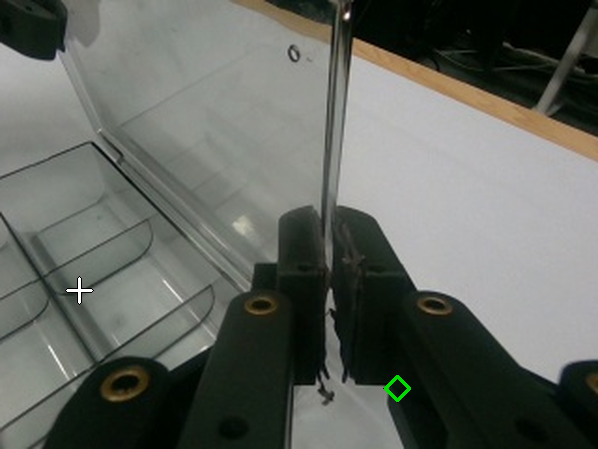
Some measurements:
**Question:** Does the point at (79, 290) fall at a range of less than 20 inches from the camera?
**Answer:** Yes

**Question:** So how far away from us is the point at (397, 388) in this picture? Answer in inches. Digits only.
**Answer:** 3.0

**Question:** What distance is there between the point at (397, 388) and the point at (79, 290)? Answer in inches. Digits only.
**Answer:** 7.5

